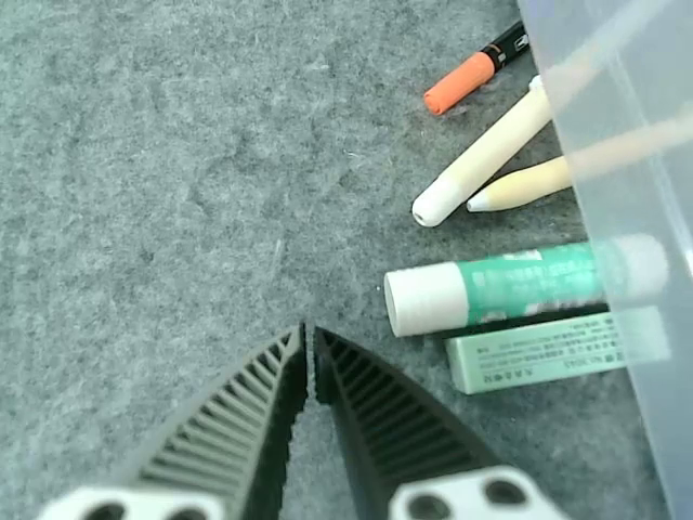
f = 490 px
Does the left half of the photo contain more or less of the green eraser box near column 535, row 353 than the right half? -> less
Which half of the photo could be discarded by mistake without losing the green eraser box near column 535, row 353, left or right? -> left
